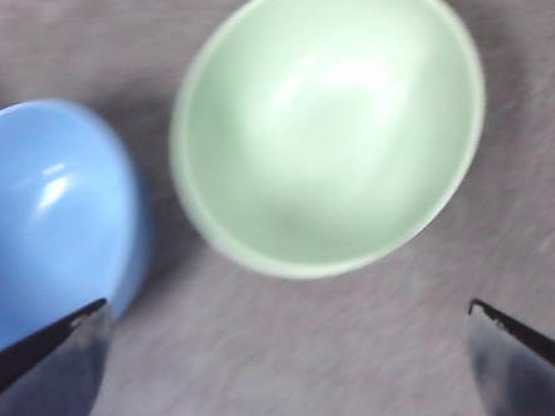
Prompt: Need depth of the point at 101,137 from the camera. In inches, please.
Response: 11.1 in

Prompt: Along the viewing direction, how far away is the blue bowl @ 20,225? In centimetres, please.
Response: 34.2 cm

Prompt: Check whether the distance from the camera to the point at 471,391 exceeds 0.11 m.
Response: Yep

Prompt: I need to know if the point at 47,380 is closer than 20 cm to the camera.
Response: Yep

